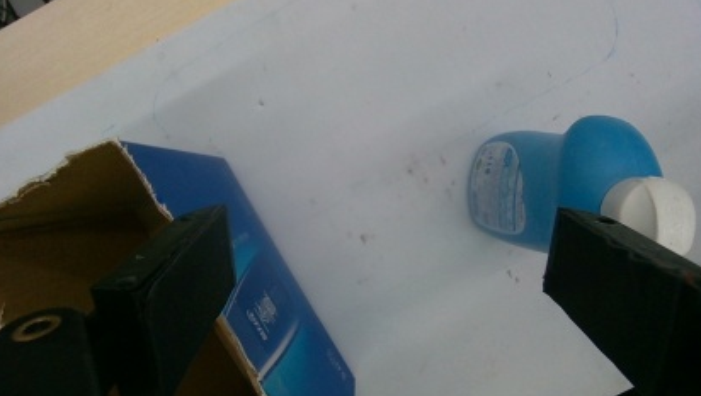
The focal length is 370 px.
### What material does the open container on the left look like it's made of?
It looks like it's made of cardboard.

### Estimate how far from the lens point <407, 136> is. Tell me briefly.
Looks like 34.2 cm.

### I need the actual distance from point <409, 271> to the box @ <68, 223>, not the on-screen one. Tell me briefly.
Approximately 27.4 cm.

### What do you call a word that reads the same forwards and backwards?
It's called a palindrome.

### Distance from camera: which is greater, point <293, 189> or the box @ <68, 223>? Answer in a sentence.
Point <293, 189> is the farther one.

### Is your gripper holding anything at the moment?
No, the gripper's fingers are apart with nothing held between them.

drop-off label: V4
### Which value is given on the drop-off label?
The drop-off label is V4.

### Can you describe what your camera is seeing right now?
A blue bottle with a white cap and an open blue cardboard box with a torn edge are on a marked white surface, with dark gripper fingers at the edges of the view.

